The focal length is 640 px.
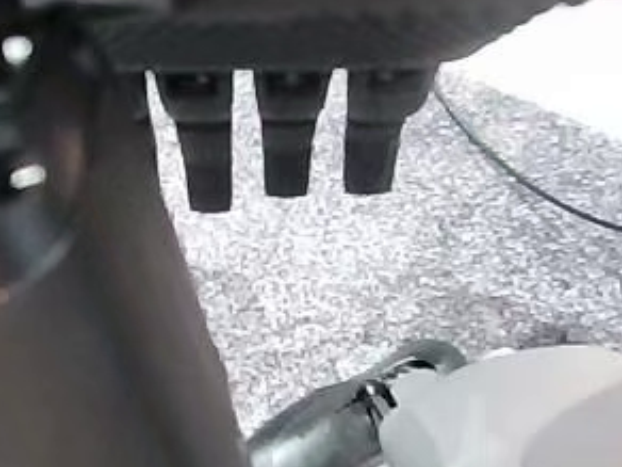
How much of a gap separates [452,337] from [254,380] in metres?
0.155

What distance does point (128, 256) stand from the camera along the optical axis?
62 millimetres

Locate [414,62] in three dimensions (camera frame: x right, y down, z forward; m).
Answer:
(0.011, -0.019, 0.076)

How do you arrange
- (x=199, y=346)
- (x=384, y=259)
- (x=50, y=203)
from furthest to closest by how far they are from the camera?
1. (x=384, y=259)
2. (x=199, y=346)
3. (x=50, y=203)

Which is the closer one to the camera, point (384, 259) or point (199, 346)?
point (199, 346)

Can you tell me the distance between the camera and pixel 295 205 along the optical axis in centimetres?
52.5

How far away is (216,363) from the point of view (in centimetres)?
8.6

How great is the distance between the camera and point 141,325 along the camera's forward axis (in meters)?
0.066

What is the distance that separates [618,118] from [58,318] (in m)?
0.601

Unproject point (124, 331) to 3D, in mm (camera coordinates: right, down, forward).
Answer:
(-19, 10, 64)

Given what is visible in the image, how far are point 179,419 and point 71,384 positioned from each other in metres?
0.017

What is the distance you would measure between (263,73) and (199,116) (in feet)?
0.052

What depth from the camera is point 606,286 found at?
53.4cm

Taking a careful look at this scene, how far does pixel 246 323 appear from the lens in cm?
49.3

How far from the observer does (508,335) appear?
51.5 cm

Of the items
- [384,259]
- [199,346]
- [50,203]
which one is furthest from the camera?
[384,259]

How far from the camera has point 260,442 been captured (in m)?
0.458

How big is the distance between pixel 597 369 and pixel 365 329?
0.326 m

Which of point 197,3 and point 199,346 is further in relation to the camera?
point 199,346

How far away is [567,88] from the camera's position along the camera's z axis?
58.4 centimetres

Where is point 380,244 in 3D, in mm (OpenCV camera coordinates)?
(53, 8, 524)
